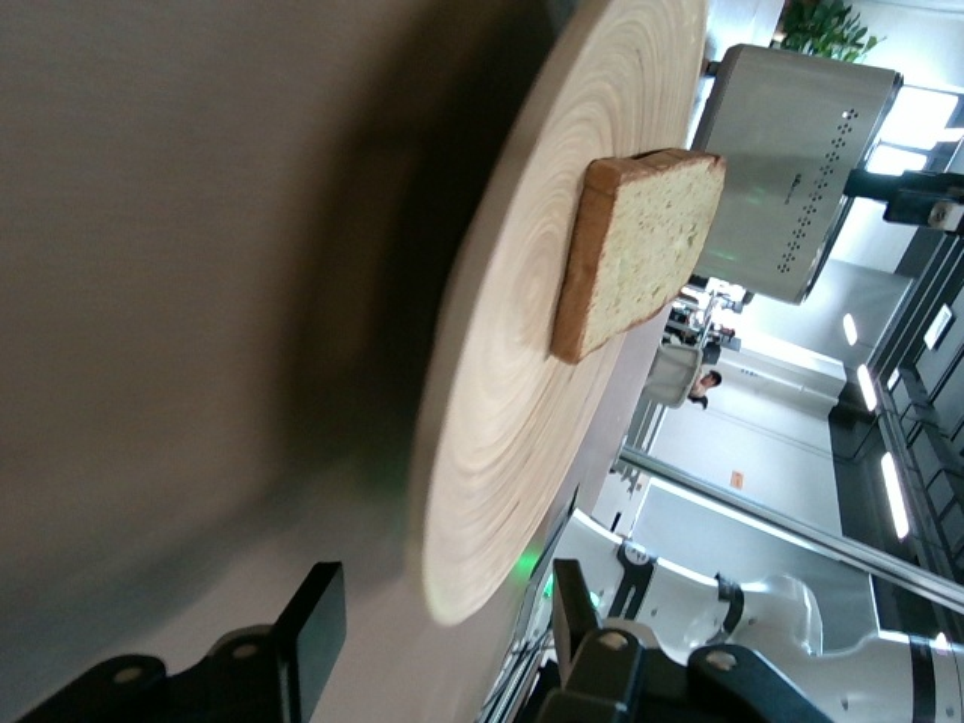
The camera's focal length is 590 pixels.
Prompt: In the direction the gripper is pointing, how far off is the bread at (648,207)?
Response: 9.9 centimeters.

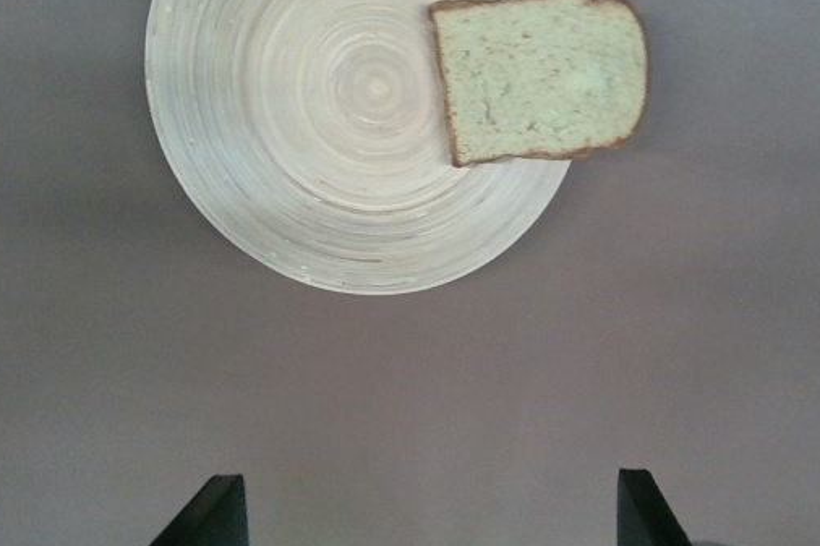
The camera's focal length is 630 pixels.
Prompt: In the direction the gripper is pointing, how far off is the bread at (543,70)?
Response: 27.5 centimeters.

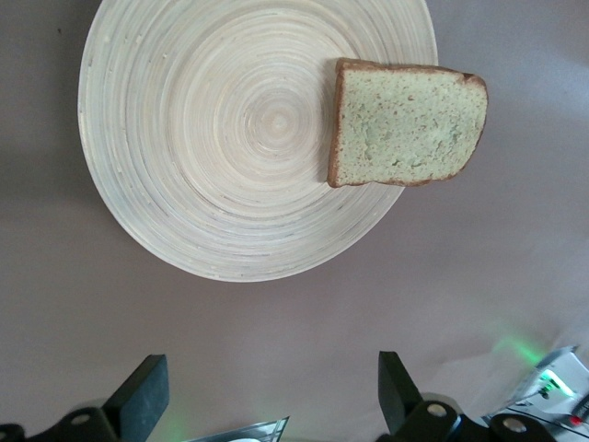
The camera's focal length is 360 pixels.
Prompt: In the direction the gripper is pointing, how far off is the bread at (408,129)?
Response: 17.5 centimeters.

